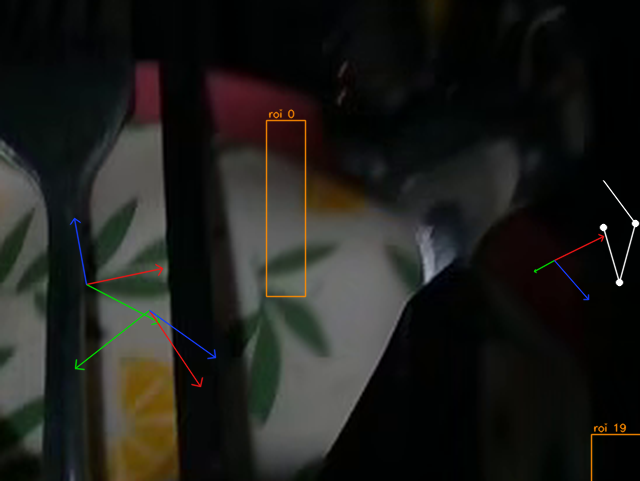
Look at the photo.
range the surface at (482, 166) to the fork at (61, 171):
6.4 cm
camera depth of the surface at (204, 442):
13.1 cm
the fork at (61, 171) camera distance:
14.9 cm
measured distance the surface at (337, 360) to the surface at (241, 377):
1.4 cm
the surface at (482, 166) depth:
14.3 cm
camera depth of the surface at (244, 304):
14.3 cm
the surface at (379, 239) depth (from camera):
14.2 cm
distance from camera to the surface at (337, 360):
13.9 cm
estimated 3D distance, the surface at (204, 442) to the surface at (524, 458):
5.0 cm
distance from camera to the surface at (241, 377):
13.8 cm
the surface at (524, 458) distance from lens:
9.7 cm
